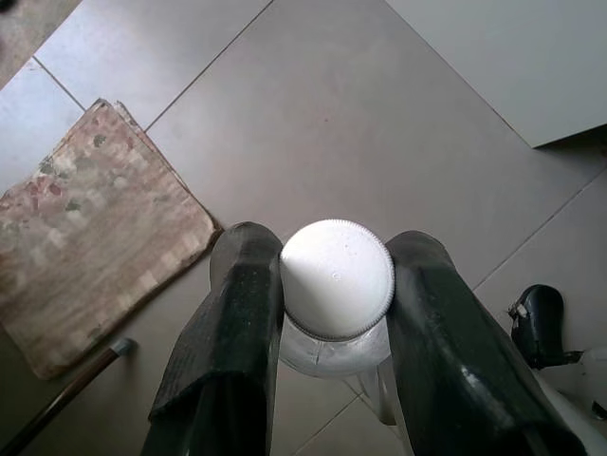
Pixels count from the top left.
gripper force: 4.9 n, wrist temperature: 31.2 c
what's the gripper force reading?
4.9 n
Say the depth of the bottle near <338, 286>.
8.4 centimeters
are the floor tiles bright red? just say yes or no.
no
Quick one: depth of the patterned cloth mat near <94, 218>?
68.0 centimeters
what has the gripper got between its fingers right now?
it's got a clear container with a round white cap.
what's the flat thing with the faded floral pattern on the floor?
it looks like a folded cloth or mat.
